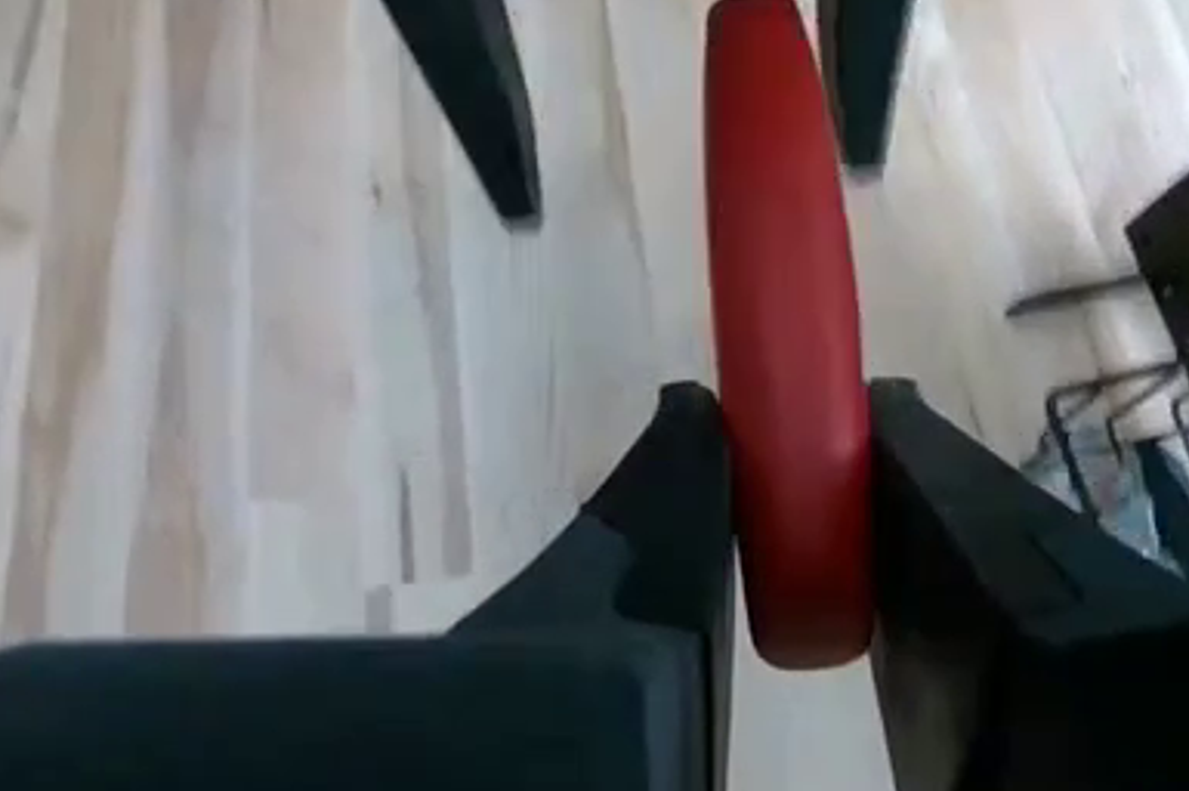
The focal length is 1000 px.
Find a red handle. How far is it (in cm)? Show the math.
Position in the image: (779, 239)
Opposite edges: (718, 336), (856, 323)
Size in the image = √((856 − 718)² + (336 − 323)²) = 139 px
True size ≈ 1.3 cm
Distance from the camera = focal length × true size ÷ size in the image = 1000 × 1.3 ÷ 139 = 9.4 cm
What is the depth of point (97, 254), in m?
0.438
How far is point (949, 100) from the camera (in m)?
0.511
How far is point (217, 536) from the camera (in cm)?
39.4
